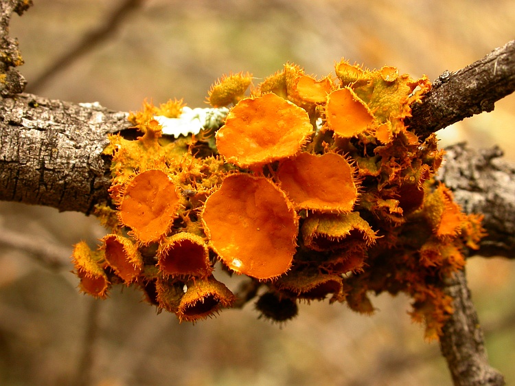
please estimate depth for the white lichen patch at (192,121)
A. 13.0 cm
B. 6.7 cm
B

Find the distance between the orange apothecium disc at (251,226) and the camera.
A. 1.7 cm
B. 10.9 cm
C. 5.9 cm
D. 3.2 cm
C

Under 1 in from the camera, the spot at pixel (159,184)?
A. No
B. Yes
A

